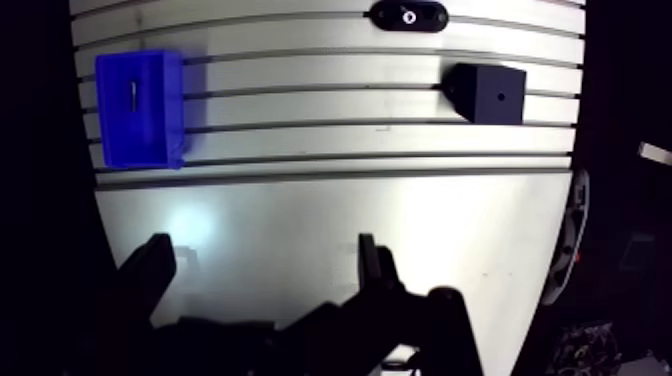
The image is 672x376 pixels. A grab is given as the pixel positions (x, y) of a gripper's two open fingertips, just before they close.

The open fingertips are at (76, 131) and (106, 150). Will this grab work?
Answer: No

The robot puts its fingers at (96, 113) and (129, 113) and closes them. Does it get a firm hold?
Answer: Yes

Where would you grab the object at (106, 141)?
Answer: [[161, 120], [187, 134]]

